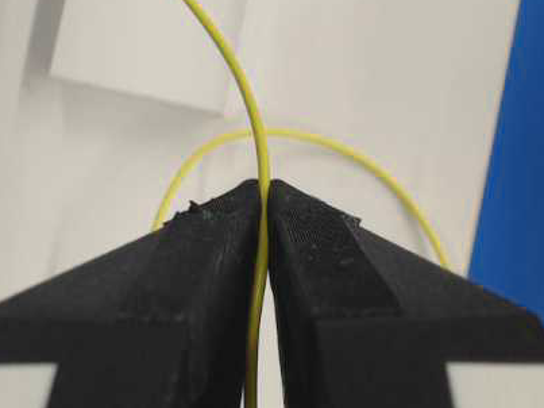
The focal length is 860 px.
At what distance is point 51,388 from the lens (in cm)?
6.7

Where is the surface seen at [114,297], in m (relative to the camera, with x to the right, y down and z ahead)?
(-0.015, 0.009, 0.083)

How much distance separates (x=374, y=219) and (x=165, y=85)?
81 mm

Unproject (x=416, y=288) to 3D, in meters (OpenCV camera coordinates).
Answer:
(0.015, 0.009, 0.090)

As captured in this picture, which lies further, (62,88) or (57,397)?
(62,88)

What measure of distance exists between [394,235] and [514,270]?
0.144ft

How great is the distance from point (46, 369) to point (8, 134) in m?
0.219

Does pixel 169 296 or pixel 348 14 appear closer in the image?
pixel 169 296

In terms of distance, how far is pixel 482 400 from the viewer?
0.068 meters

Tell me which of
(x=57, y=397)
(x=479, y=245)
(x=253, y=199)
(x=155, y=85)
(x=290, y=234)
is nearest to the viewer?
(x=57, y=397)

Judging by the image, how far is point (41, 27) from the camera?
0.900 ft

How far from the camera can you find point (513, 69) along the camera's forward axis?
0.290 meters

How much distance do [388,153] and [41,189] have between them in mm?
113

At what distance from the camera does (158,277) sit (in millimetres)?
91

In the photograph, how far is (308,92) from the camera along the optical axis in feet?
0.921

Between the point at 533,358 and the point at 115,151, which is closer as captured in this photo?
the point at 533,358

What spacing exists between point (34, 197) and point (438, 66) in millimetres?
138

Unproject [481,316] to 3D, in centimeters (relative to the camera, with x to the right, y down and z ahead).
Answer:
(1.9, 1.0, 7.8)

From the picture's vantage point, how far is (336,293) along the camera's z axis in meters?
0.089

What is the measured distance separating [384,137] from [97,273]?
0.651 feet

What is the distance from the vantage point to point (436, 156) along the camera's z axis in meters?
0.282

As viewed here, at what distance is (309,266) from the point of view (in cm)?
10.1

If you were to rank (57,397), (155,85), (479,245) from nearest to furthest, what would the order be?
(57,397), (155,85), (479,245)
